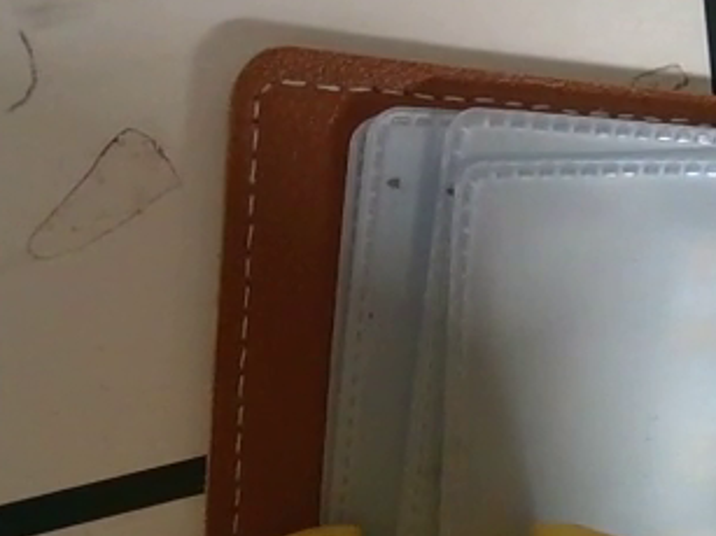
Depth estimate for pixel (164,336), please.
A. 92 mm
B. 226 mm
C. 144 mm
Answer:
A.
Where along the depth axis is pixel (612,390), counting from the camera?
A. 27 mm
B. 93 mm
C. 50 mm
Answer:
B.
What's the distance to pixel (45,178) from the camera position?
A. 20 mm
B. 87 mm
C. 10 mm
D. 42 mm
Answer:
B.
